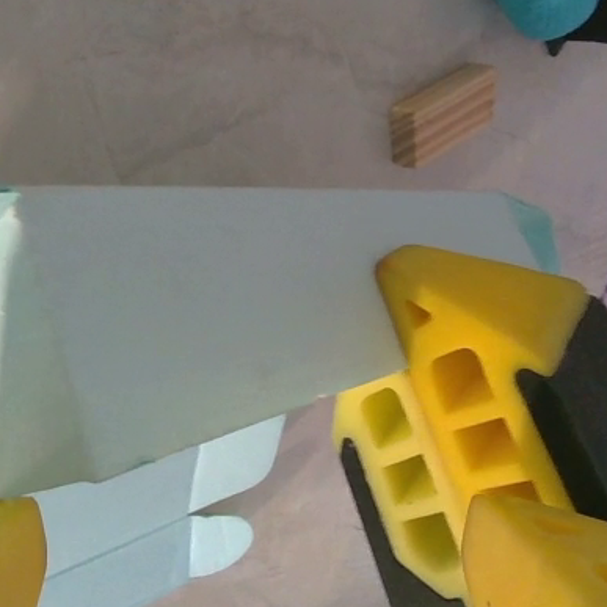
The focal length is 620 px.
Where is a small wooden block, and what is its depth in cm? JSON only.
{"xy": [436, 119], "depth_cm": 28.3}
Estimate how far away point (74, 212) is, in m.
0.088
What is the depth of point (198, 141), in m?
0.226
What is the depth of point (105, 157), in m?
0.206
